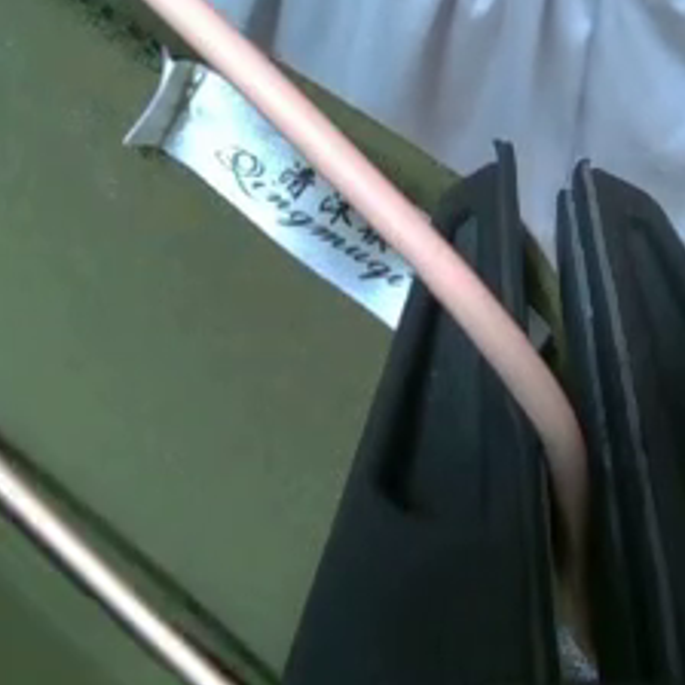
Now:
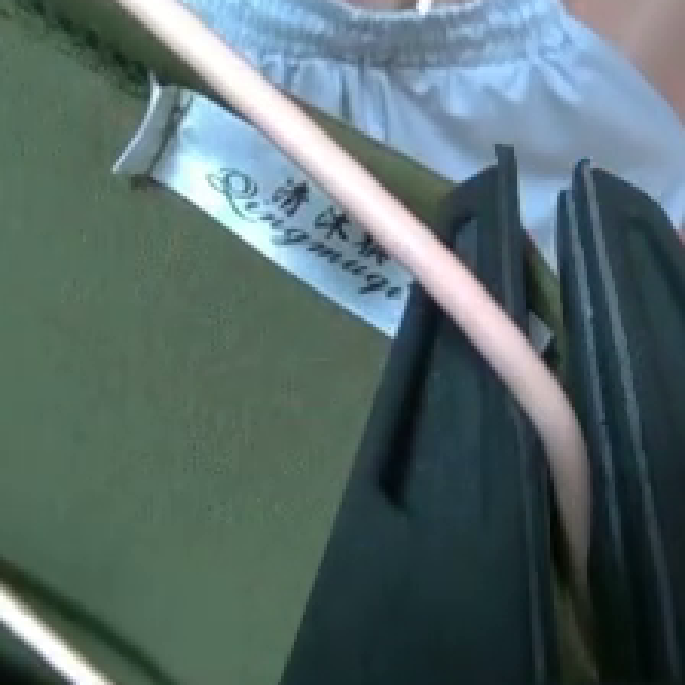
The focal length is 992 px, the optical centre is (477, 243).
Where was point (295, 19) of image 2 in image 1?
out of view
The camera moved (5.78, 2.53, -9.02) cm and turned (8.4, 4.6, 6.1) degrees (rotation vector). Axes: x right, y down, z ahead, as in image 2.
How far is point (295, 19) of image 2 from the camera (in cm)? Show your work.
Match in image 1: out of view, so can't triangulate
Depth by eye ≈ 47.1 cm
